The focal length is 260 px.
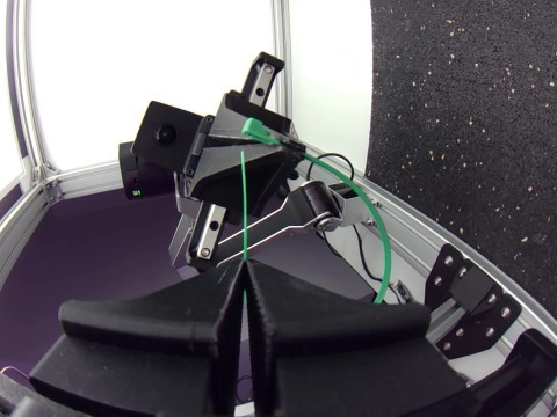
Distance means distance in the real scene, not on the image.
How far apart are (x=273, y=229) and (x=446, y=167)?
0.279 meters

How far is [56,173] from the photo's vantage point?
550 millimetres

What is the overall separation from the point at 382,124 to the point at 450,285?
0.941 ft

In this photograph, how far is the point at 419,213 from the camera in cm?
38.4

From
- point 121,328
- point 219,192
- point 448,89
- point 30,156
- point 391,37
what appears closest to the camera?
point 121,328

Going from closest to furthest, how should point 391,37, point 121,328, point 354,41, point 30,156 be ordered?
point 121,328
point 391,37
point 354,41
point 30,156

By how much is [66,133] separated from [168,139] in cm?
65.2

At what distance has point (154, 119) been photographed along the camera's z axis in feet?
0.557

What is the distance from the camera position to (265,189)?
15.3 centimetres

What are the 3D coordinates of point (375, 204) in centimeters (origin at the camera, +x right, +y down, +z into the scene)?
(17.4, -0.6, 45.2)

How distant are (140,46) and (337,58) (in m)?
0.501

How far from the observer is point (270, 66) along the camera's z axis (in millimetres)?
174

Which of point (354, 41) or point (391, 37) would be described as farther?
point (354, 41)

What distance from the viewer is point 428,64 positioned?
29.3 cm

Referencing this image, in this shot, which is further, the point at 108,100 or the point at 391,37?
the point at 108,100

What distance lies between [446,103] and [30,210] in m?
0.884

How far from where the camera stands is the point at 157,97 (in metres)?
0.618

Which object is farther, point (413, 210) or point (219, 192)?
point (413, 210)

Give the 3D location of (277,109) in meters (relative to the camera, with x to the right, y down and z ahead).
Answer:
(0.003, -0.296, 0.753)

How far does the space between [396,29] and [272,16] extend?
45.1 centimetres

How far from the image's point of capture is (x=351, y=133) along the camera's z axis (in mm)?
529

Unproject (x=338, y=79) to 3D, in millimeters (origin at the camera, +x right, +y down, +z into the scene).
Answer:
(135, -275, 512)

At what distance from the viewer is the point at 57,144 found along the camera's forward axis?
54.3 centimetres
